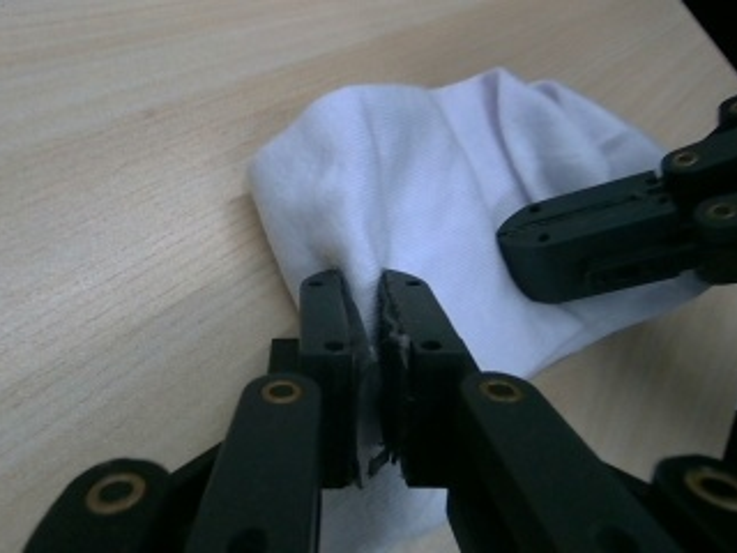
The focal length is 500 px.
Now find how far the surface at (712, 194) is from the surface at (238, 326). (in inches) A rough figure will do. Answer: About 5 inches.
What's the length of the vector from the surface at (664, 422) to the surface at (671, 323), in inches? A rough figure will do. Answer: About 2 inches.
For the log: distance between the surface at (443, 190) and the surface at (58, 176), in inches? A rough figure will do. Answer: About 3 inches.
